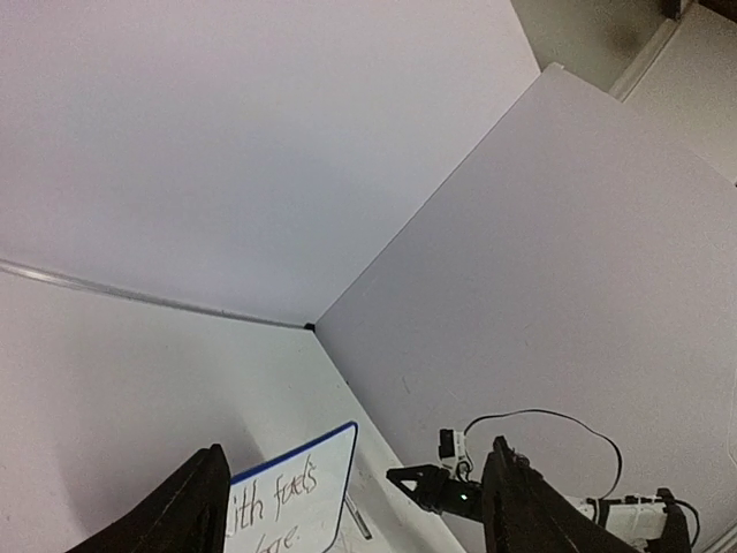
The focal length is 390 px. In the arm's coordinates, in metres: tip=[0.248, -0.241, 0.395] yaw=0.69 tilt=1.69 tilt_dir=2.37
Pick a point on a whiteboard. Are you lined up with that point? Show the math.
Whiteboard: at (285, 501)
Where the gripper would land if it went straight down: below the picture
Offset right in the picture ≈ 0.106 m
Offset up in the picture ≈ 0.193 m
Picture right, in the arm's axes = (cos(yaw), sin(yaw)) = (cos(0.69), sin(0.69)) = (0.771, 0.637)
Picture up, in the arm's axes = (-sin(yaw), cos(yaw)) = (-0.637, 0.771)
Move = offset right × picture right + offset up × picture up = 0.106 × (0.771, 0.637) + 0.193 × (-0.637, 0.771) = (-0.041, 0.216) m
Goal = tip + move = (0.248, -0.241) + (-0.041, 0.216) = (0.207, -0.025) m
Length of the move = √((-0.041)² + 0.216²) = 0.220 m
Lined up (within 0.02 m)? 0.220 ≥ 0.02, so no
